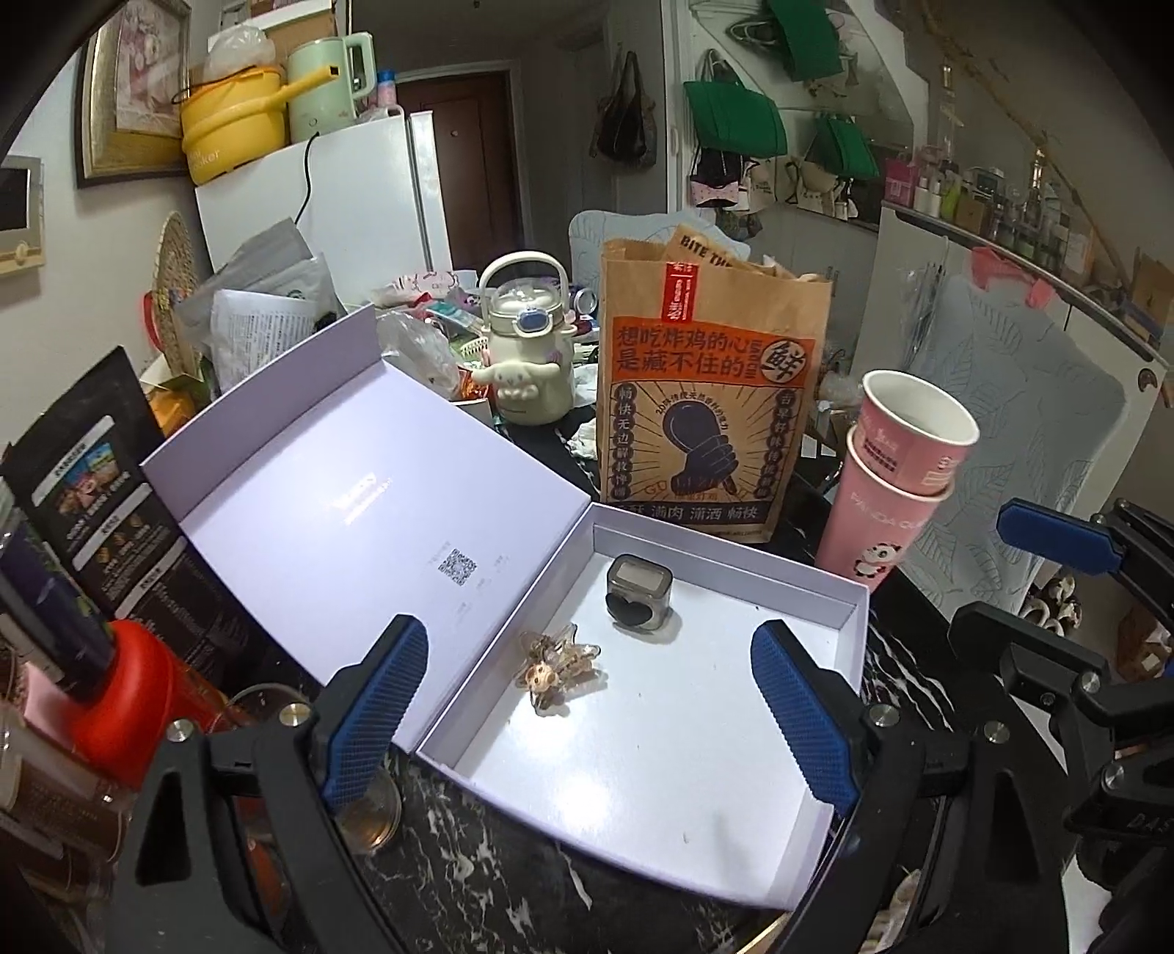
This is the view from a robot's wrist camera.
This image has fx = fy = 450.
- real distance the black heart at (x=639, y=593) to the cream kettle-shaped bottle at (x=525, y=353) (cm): 27.5
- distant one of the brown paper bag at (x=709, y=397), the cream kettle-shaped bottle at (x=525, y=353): cream kettle-shaped bottle
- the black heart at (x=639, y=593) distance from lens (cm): 29.6
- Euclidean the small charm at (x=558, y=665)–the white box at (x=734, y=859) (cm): 17.1
